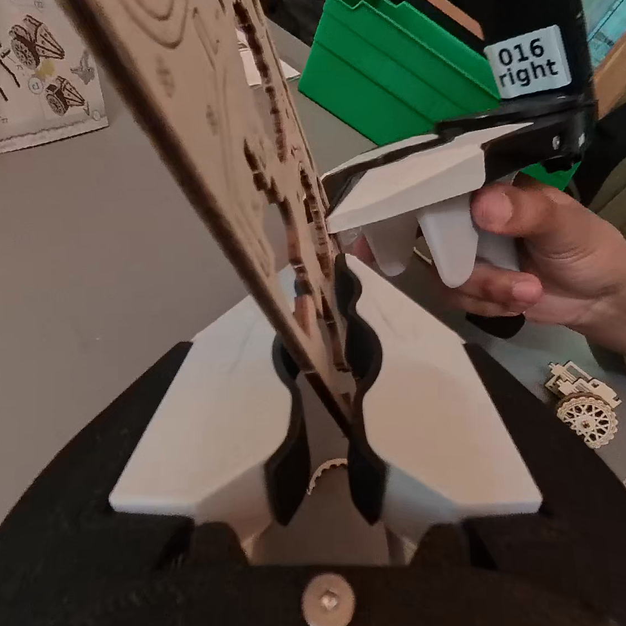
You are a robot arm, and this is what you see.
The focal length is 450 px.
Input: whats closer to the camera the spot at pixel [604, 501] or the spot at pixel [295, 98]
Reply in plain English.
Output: That would be the spot at pixel [604, 501].
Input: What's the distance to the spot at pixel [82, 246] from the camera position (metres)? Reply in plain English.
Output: Around 0.207 metres.
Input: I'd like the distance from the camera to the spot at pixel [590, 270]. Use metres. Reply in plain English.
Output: 0.240 metres.
